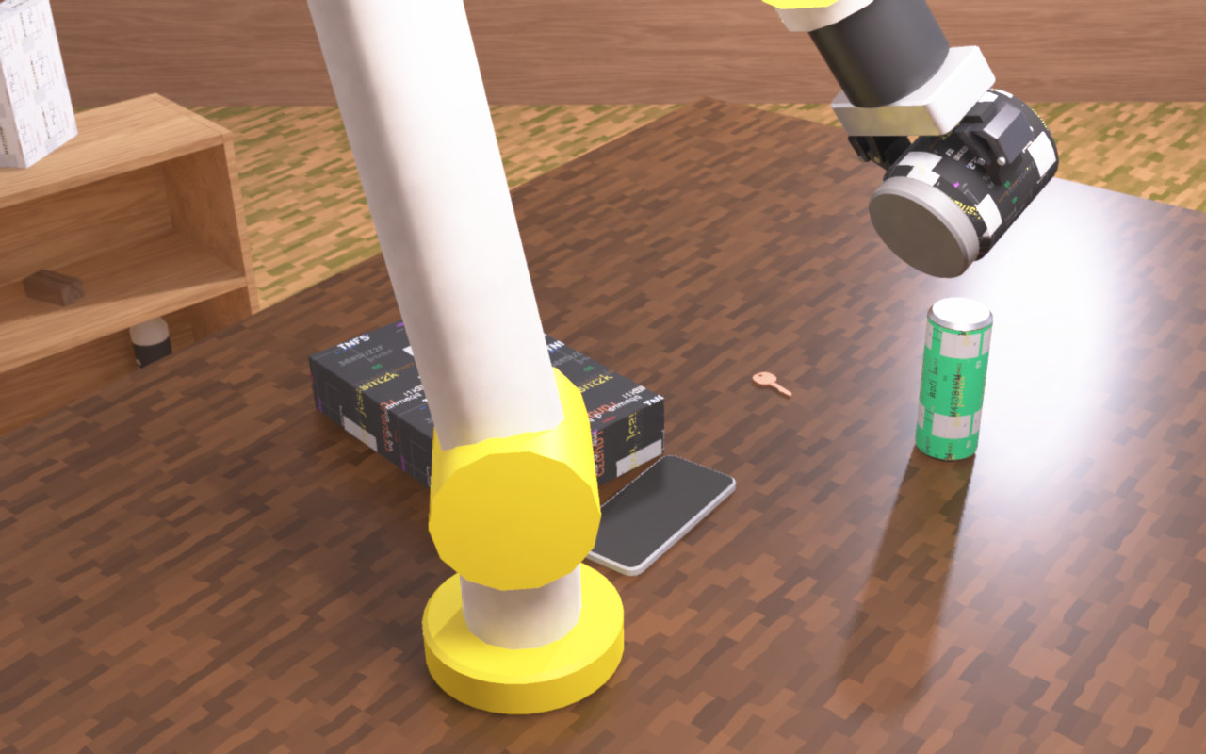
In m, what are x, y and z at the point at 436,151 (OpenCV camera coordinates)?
(-0.093, -0.126, 0.810)

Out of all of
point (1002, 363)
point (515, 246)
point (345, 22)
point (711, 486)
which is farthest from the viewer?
point (1002, 363)

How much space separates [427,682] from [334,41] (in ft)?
1.508

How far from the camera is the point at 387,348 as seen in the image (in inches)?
52.02

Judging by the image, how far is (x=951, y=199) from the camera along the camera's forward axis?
0.844m

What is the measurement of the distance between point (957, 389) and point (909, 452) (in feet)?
0.270

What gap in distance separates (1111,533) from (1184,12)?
3856mm

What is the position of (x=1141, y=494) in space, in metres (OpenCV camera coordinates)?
(0.442, 0.096, 1.191)

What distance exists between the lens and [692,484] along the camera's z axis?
1.205 metres

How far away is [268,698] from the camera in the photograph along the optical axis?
1.007m

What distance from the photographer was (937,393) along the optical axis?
120.8cm

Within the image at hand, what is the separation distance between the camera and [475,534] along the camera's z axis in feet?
3.018

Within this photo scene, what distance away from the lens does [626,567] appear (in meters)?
1.112

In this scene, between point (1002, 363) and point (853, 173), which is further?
point (853, 173)

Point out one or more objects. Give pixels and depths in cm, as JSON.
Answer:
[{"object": "can", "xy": [953, 379], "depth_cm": 119.4}, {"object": "jar", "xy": [956, 197], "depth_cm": 84.3}]

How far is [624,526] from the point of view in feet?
3.797

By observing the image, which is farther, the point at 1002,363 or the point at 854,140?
the point at 1002,363

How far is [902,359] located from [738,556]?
354 mm
